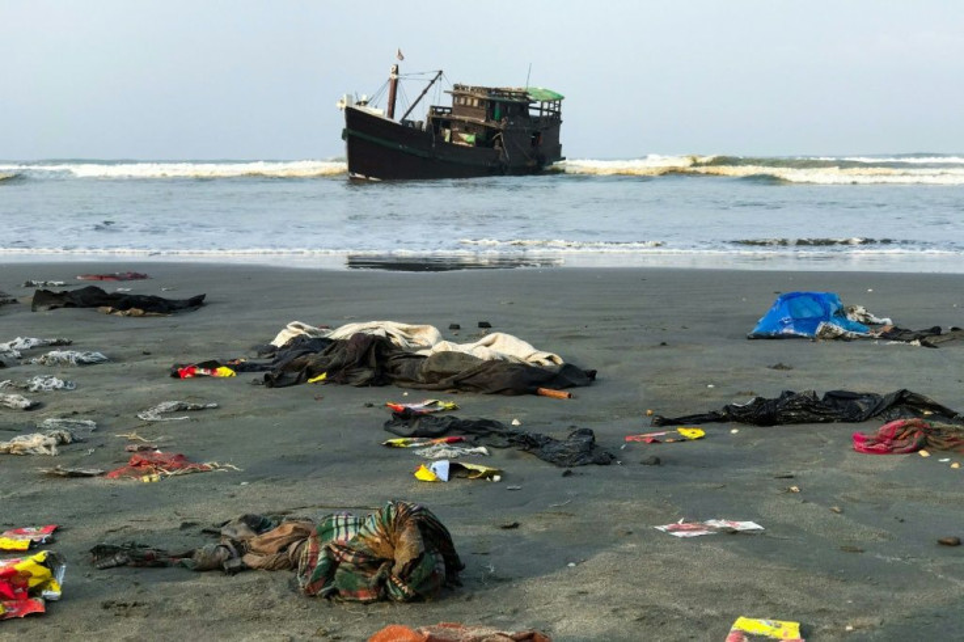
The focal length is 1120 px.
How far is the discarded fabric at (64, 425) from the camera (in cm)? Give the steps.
Endpoints: (39, 423), (97, 425)
True size ≈ 35.2 cm
Apparent size = √((97 − 39)² + (425 − 423)²) = 58 px
Distance from the camera = focal length × true size ÷ apparent size = 1120 × 35.2 ÷ 58 = 679.7 cm
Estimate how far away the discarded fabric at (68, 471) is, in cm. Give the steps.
Endpoints: (39, 470), (104, 474)
True size ≈ 33.9 cm
Apparent size = √((104 − 39)² + (474 − 470)²) = 65 px
Distance from the camera = focal length × true size ÷ apparent size = 1120 × 33.9 ÷ 65 = 584.1 cm
